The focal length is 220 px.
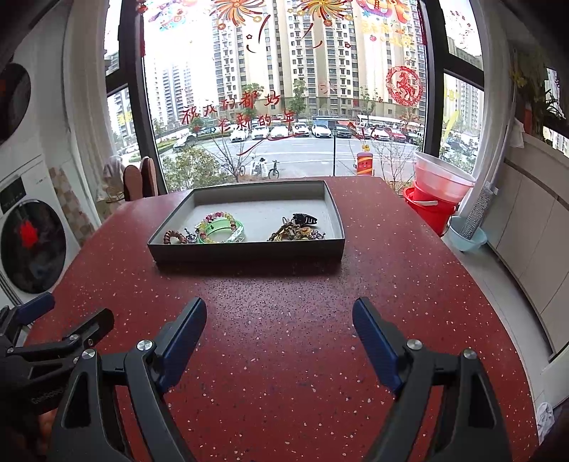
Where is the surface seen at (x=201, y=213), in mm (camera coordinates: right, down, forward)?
(-161, -62, 433)

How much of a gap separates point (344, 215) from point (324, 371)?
28.7 centimetres

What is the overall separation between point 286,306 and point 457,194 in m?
1.064

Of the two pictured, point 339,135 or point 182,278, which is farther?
point 339,135

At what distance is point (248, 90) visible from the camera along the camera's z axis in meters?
0.951

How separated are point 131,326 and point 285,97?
3.860 feet

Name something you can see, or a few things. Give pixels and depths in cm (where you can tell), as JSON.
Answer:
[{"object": "pastel bracelet", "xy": [219, 217]}, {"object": "black clip", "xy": [305, 219], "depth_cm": 35.2}]

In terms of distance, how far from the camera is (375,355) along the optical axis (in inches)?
3.17

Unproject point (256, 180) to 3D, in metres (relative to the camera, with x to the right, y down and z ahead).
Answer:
(-0.131, -0.376, 1.272)

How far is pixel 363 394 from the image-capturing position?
5.85 inches

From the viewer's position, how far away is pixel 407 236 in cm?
32.7

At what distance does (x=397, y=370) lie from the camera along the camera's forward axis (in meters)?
0.062

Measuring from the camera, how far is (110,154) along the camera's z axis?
927mm

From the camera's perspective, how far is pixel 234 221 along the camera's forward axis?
1.180ft

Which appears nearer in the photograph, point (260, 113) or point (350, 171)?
point (260, 113)

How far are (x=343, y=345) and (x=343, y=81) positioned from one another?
1.221 metres

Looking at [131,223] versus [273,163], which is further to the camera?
[273,163]

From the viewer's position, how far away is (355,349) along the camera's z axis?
18.8 cm
